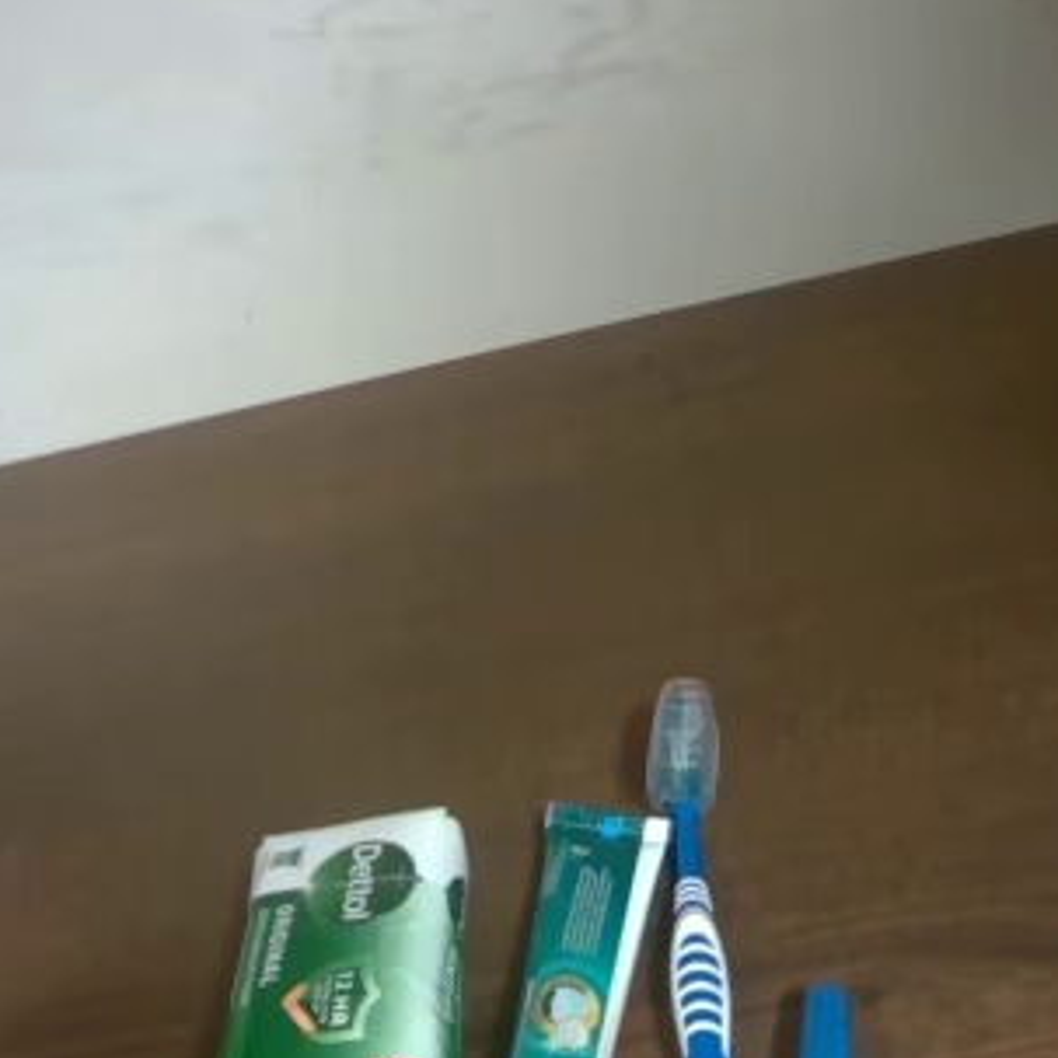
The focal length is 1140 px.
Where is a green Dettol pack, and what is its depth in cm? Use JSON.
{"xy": [340, 1038], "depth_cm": 24.2}
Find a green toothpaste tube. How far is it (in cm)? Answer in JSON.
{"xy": [598, 874], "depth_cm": 29.0}
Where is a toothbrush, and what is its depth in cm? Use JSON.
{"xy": [682, 745], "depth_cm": 31.1}
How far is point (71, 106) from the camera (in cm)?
55.2
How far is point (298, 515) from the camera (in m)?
0.512
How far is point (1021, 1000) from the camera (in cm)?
25.0
